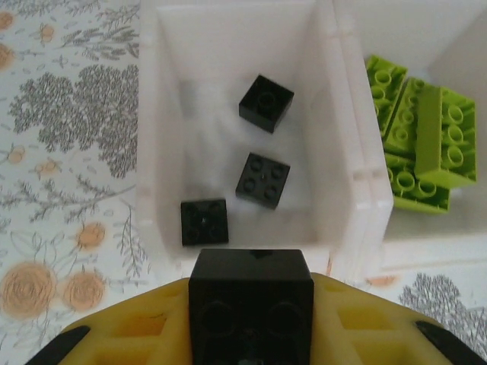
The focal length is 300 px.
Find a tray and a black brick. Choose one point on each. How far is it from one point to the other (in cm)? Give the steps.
Tray: pixel (354, 160), depth ≈ 15.8 cm
Black brick: pixel (251, 300), depth ≈ 7.4 cm
Gap in the image plane ≈ 7.0 cm
Depth gap = 15.8 − 7.4 = 8.4 cm
Total distance = √(gap in the image plane² + depth gap²) = √(7.0² + 8.4²) = 10.9 cm
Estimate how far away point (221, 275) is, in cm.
7.6
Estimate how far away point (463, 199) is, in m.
0.231
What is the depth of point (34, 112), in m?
0.247
